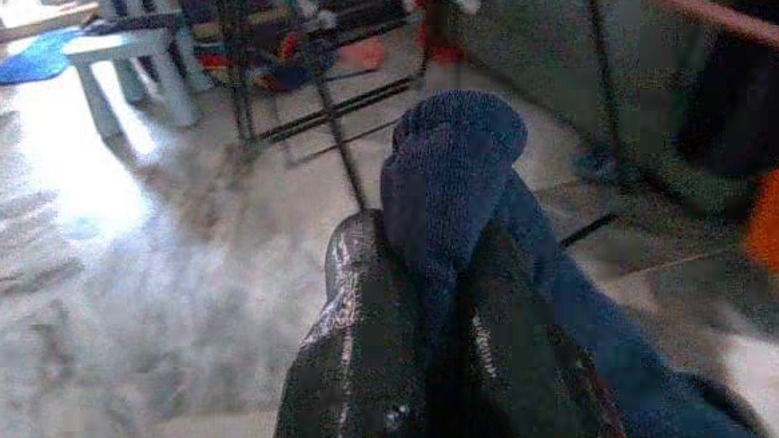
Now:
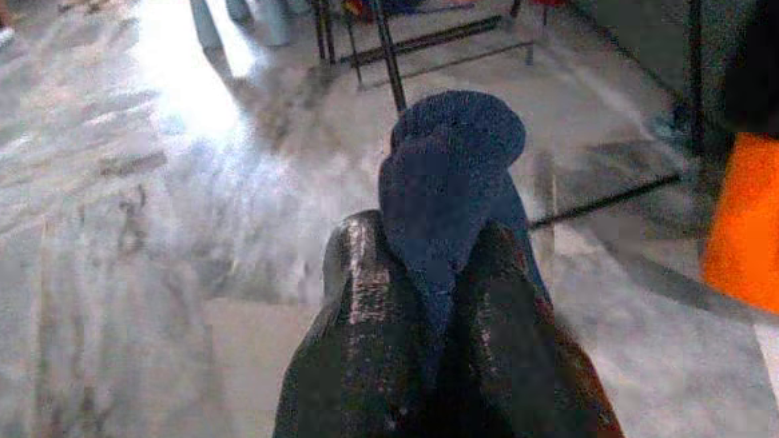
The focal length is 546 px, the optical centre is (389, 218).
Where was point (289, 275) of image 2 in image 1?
[252, 375]
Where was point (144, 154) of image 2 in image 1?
[54, 264]
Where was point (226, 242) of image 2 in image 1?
[171, 352]
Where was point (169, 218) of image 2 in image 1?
[98, 335]
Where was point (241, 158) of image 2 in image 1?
[169, 254]
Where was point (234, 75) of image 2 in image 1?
[143, 163]
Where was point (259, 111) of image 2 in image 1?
[180, 200]
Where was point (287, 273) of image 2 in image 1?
[250, 373]
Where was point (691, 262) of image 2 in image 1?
[644, 296]
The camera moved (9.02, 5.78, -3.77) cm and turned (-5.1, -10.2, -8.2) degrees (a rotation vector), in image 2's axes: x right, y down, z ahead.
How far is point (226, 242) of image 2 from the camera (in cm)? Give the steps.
Match in image 1: (171, 352)
Lens distortion: small
Corrected for the turn = (171, 352) rotated by (5.1, 10.2, 8.2) degrees = (267, 272)
Shift in x = 267 − 226 = 41 px
Pixels from centre = 267 − 389 = -122 px
Depth = (focal length × move right − pixels from centre × move ahead) / shift = (546 × 9.02 − (-122) × (-3.77)) / 41 = (4924.92 − 459.94) / 41 = 4464.98 / 41 = 108.9 cm
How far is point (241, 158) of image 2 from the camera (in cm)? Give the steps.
Match in image 1: (169, 254)
Lens distortion: small
Corrected for the turn = (169, 254) rotated by (5.1, 10.2, 8.2) degrees = (276, 181)
Shift in x = 276 − 241 = 35 px
Pixels from centre = 276 − 389 = -113 px
Depth = (focal length × move right − pixels from centre × move ahead) / shift = (546 × 9.02 − (-113) × (-3.77)) / 35 = (4924.92 − 426.01) / 35 = 4498.91 / 35 = 128.5 cm
